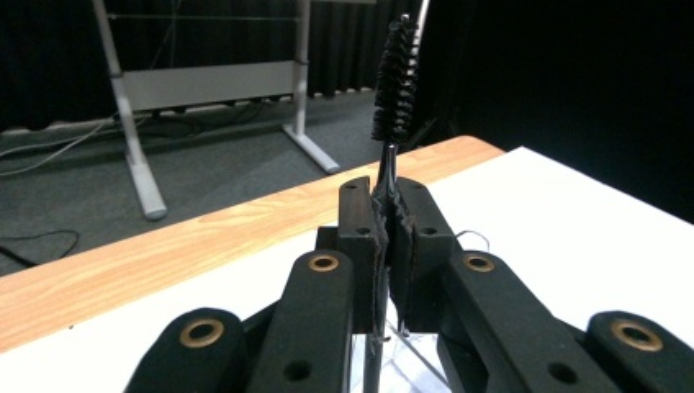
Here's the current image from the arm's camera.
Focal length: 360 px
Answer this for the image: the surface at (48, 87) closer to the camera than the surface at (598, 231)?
no
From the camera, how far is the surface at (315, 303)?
approx. 0.06 m
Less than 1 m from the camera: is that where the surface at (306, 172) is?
no
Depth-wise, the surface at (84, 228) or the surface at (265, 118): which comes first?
the surface at (84, 228)
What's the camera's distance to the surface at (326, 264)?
approx. 0.07 m
